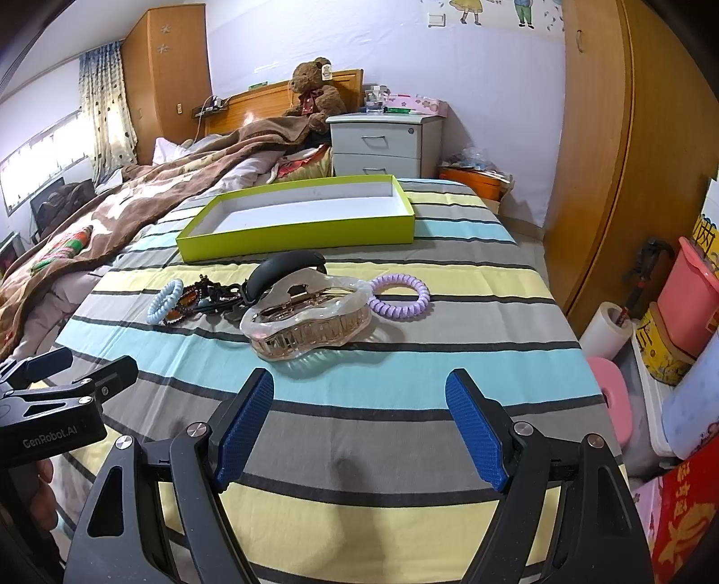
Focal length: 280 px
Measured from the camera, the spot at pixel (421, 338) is 193 millimeters away.
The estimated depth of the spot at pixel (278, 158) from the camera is 990 millimeters.
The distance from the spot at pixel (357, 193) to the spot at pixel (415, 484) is 377 millimeters.
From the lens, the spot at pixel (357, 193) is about 393 millimeters away.
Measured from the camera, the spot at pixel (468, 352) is 180 millimeters away.
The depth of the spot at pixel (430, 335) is 195 millimeters.
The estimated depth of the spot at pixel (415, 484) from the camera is 118 millimeters.
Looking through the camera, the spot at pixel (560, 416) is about 133 millimeters away.
